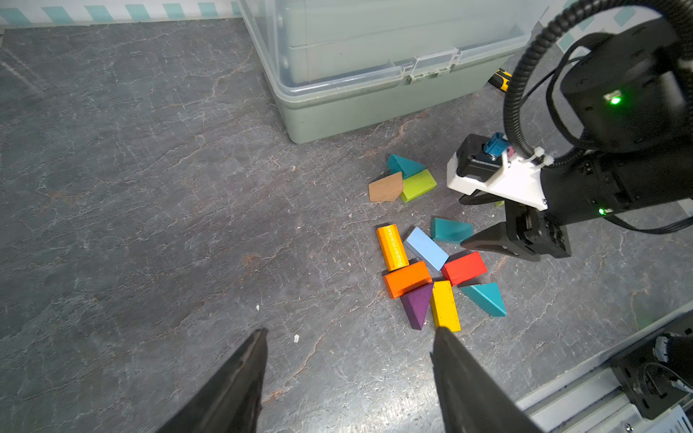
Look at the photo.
The fingertips would draw even with the plain wooden block @ x=386, y=188 after a forward move of 277 millimeters.
The left/right gap between the gripper fingers and the teal triangle @ x=410, y=167 measures 94 millimeters to the right.
The along-axis distance from the fingertips to the teal triangle @ x=410, y=167 works out to 300 millimeters.
To line up with the plain wooden block @ x=386, y=188, the gripper must shift right.
